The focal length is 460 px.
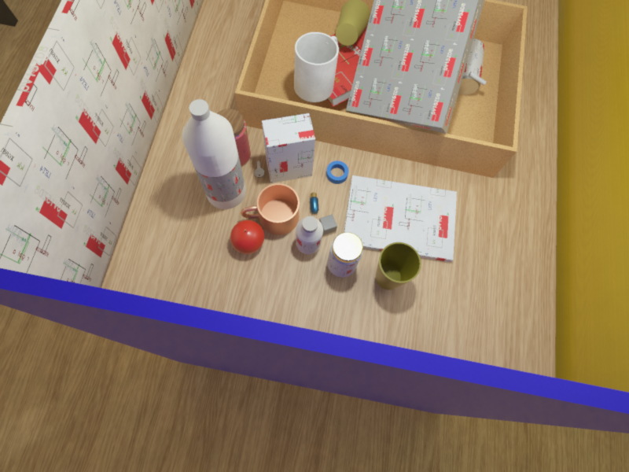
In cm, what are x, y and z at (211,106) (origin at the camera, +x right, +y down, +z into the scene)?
(-24.5, -30.8, 109.1)

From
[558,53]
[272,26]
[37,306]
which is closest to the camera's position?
[37,306]

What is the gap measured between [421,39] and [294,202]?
1.371ft

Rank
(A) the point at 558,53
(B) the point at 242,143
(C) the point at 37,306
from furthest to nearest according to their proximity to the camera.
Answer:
(A) the point at 558,53
(B) the point at 242,143
(C) the point at 37,306

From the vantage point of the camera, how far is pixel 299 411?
1654 millimetres

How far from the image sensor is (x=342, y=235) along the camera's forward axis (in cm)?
86.9

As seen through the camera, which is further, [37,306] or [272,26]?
[272,26]

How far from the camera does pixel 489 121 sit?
43.56 inches

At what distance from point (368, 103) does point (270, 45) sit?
359mm

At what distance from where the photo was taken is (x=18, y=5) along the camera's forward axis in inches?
87.20

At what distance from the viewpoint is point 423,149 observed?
3.311 ft

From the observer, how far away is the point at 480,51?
110.0cm

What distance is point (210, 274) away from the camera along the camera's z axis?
3.128 ft

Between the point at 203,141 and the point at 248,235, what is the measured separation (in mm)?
226

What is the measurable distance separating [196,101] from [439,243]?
1.872ft

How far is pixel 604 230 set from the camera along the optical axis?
2.868 ft

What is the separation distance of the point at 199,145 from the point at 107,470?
134.4 cm

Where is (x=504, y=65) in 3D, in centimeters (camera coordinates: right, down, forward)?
(46.9, -42.0, 113.0)

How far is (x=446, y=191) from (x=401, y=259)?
0.687 ft

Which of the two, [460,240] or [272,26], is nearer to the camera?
[460,240]

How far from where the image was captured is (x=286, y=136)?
35.05 inches

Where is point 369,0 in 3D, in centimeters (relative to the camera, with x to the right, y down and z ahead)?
(13.7, -59.1, 114.8)
